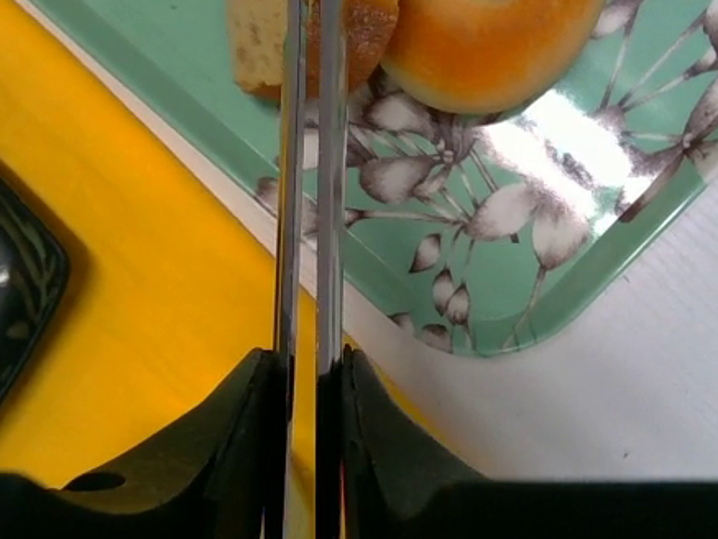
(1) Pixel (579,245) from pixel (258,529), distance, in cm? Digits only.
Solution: 18
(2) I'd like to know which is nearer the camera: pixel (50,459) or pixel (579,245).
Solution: pixel (579,245)
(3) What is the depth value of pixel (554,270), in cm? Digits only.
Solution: 24
